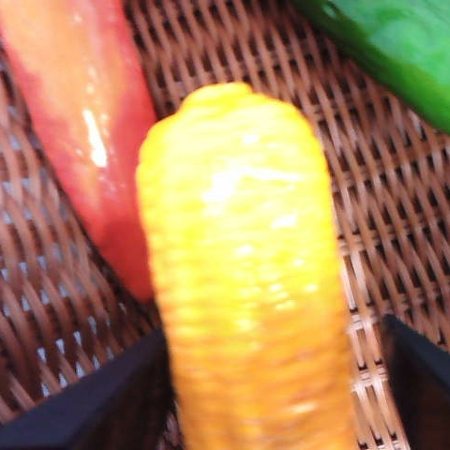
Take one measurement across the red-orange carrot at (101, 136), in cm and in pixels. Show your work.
True span: about 3.0 cm
Opposite edges: (47, 156), (154, 117)
Apparent span = sqrt((154 - 47)^2 + (156 - 117)^2) = 114 px
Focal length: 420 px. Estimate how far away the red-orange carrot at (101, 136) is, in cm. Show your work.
Distance = focal length * true span / apparent span = 420 * 3.0 / 114 = 11.1 cm
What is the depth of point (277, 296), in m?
0.094
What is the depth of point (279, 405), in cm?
9.5
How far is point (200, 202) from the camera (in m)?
0.092
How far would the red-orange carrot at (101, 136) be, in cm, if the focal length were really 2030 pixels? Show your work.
Distance = focal length * true span / apparent span = 2030 * 3.0 / 114 = 53.4 cm
